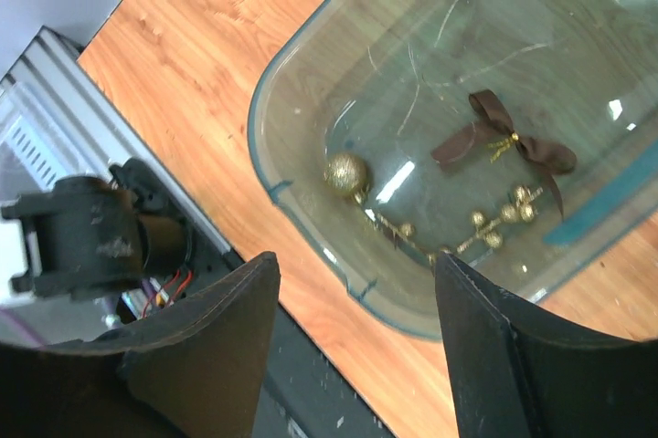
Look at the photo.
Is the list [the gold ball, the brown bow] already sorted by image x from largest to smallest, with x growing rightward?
no
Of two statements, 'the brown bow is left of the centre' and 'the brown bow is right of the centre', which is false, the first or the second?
the first
